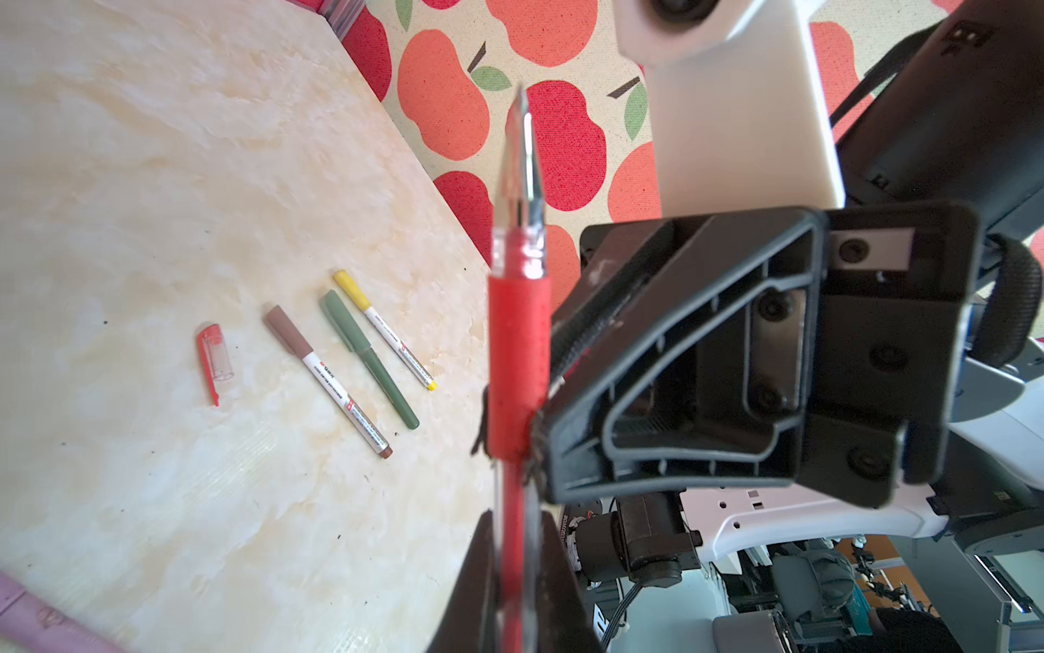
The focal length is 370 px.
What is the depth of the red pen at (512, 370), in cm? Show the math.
Physical span ≈ 1.1 cm
Opposite edges: (490, 370), (549, 370)
Span in pixels = 549 - 490 = 59 px
Distance = focal length × physical span / span in pixels = 370 × 1.1 / 59 = 6.9 cm
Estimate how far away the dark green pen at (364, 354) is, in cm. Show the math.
Physical span ≈ 13.6 cm
Opposite edges: (325, 295), (413, 428)
Span in pixels = √((413 - 325)² + (428 - 295)²) = 159 px
Distance = focal length × physical span / span in pixels = 370 × 13.6 / 159 = 31.6 cm
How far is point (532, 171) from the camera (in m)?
0.06
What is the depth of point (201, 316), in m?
0.25
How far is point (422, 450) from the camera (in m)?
0.34
